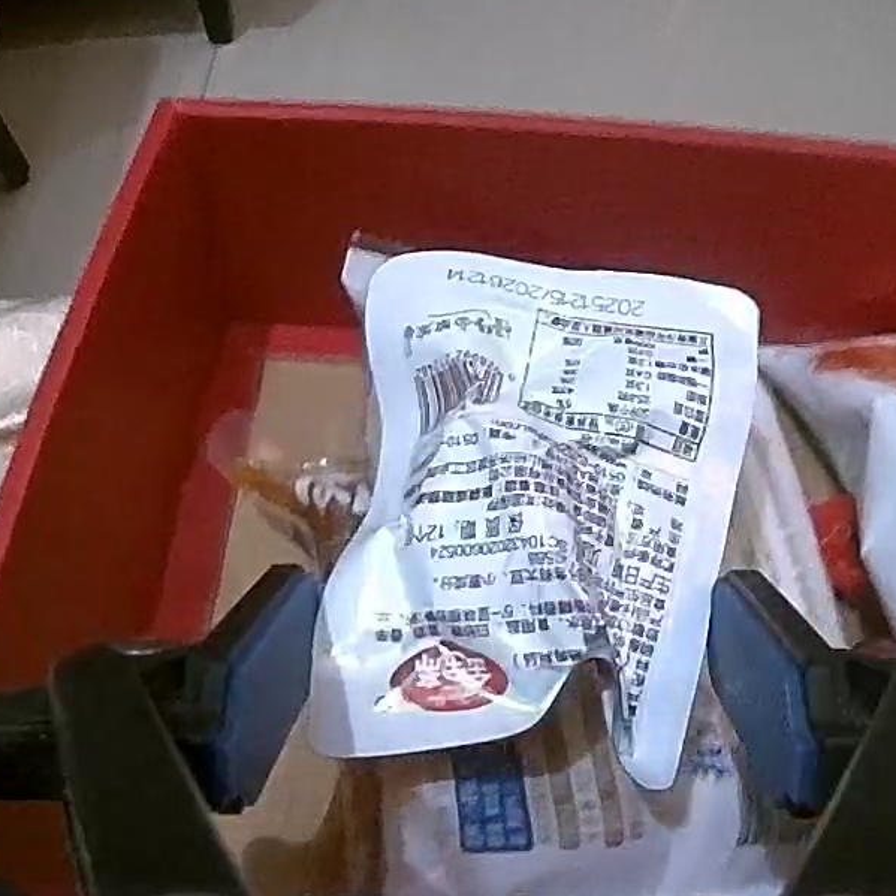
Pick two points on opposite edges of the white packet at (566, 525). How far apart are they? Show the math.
True size: about 5.0 cm
Endpoints: (371, 500), (726, 547)
Apparent size = sqrt((726 - 371)^2 + (547 - 500)^2) = 358 px
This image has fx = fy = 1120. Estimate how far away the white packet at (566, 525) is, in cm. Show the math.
Distance = focal length * true size / apparent size = 1120 * 5.0 / 358 = 15.6 cm
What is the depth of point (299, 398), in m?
0.25
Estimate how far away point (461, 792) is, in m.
0.14
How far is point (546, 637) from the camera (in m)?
0.14
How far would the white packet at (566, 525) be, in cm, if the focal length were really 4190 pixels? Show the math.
Distance = focal length * true size / apparent size = 4190 * 5.0 / 358 = 58.5 cm
